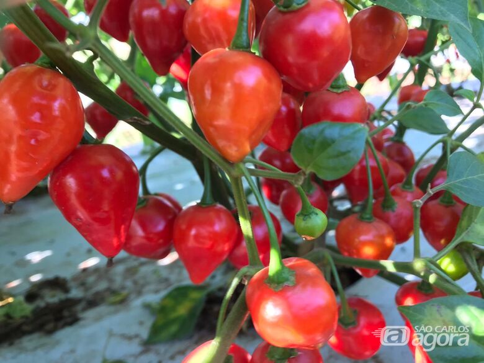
### Of the ripe chili pepper at <237, 97> and the spot at <135, 245>, which sits deeper in the scene?
The spot at <135, 245>

### Depth of the green stem at <159, 105> from the viewer?
18.4cm

### What's the distance to the green leaf at <329, 148> from the camera position?
18.0cm

### Please compute the straight-line distance between the green leaf at <329, 148> and the ripe chili pepper at <237, 97>.
2.9cm

